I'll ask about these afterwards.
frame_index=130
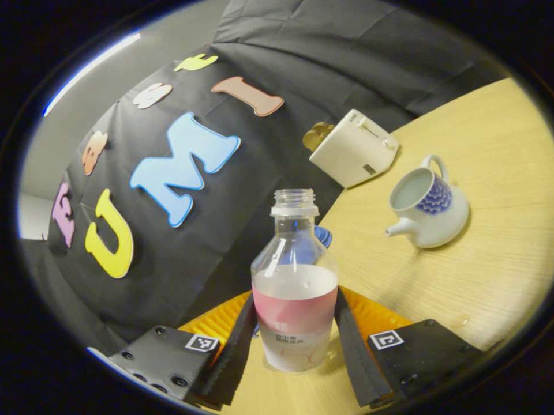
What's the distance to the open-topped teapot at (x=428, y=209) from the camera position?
12.2 centimeters

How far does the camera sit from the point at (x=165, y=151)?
55.0 centimeters

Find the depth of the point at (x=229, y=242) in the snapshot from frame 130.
56.1 centimeters

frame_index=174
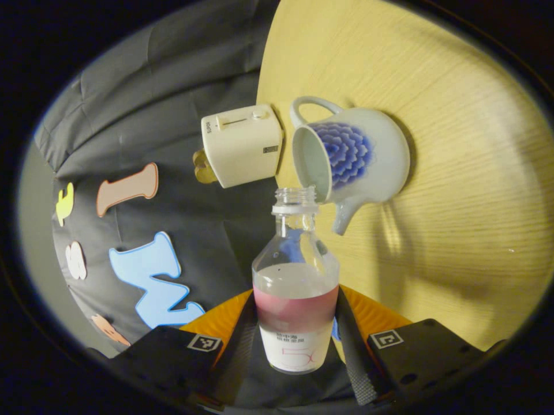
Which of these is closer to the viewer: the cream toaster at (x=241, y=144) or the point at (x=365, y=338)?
The point at (x=365, y=338)

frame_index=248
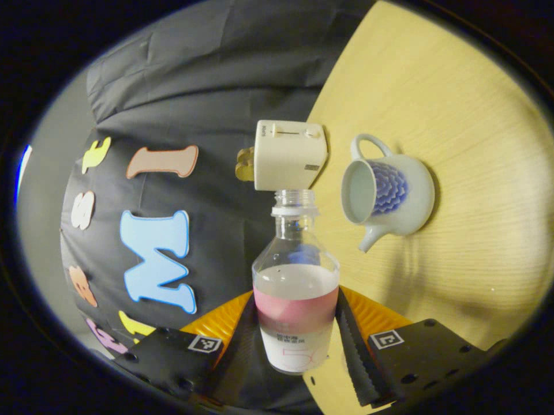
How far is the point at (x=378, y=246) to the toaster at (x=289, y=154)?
25.5 centimeters

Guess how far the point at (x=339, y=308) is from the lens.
10.3 centimeters

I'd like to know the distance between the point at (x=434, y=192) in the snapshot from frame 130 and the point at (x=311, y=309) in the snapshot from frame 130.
14.6 centimeters

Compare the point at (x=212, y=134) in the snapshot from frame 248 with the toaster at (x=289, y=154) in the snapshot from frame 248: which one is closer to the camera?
The toaster at (x=289, y=154) in the snapshot from frame 248

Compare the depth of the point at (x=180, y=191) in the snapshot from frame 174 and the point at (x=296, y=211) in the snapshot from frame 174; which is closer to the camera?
The point at (x=296, y=211) in the snapshot from frame 174

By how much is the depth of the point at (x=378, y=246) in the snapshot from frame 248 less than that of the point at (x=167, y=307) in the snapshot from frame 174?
23.4 centimeters

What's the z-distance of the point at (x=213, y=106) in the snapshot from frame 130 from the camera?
57.7 centimeters

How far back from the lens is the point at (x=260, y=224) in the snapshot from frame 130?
57.4 centimeters

